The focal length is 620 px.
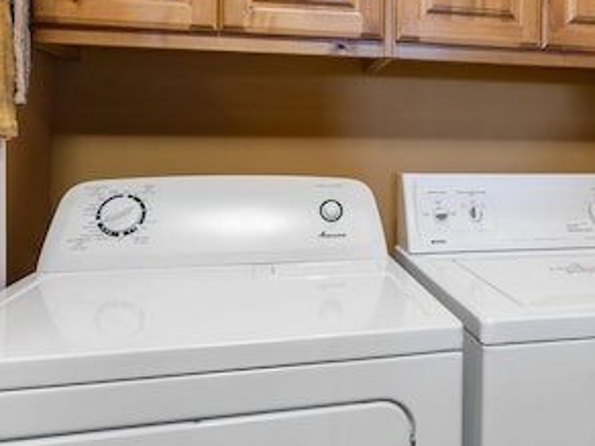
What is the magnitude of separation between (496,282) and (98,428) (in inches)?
28.8

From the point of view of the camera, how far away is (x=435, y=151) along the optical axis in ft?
5.85

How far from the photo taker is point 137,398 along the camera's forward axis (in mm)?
933

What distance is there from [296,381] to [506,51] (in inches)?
38.0

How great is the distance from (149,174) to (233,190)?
1.02ft

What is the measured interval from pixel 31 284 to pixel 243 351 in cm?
63

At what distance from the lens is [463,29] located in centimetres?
141

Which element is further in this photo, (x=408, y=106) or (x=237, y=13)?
(x=408, y=106)

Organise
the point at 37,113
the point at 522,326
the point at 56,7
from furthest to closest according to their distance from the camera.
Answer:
the point at 37,113 > the point at 56,7 > the point at 522,326

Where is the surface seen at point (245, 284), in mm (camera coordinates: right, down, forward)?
(-94, 117, 1303)

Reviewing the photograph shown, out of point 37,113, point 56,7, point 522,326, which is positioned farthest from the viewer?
point 37,113

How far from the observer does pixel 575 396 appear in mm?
968

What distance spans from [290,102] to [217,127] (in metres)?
0.21

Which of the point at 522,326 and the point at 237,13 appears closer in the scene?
the point at 522,326

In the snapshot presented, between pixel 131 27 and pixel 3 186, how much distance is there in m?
0.41

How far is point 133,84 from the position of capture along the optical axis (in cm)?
172

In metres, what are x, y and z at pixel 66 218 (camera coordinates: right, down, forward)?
(-0.50, -0.02, 1.50)

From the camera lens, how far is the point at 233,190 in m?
1.54

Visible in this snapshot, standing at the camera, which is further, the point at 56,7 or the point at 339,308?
the point at 56,7

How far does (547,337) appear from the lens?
0.96 m

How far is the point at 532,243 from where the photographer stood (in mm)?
1569

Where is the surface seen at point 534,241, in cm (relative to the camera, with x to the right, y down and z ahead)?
(63, 5, 157)

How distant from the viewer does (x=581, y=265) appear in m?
1.37
